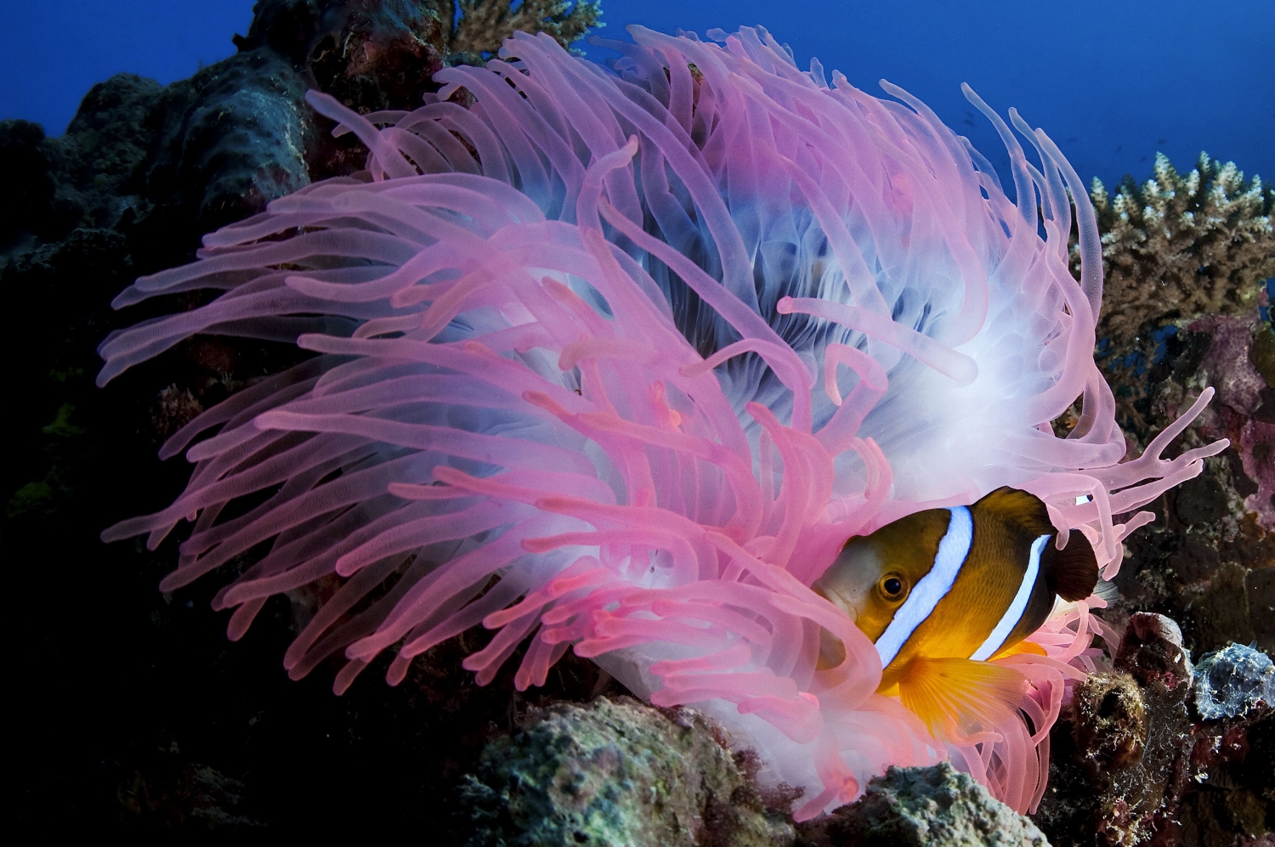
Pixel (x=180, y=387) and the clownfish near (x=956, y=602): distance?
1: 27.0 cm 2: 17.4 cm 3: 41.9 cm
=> 1
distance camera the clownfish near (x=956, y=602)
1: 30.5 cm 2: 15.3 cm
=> 1
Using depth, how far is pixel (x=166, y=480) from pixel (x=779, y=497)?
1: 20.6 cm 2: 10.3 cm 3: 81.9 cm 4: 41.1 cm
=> 1
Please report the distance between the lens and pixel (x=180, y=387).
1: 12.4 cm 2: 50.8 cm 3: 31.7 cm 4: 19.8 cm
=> 3
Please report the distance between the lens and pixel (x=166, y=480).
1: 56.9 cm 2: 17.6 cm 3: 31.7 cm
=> 3
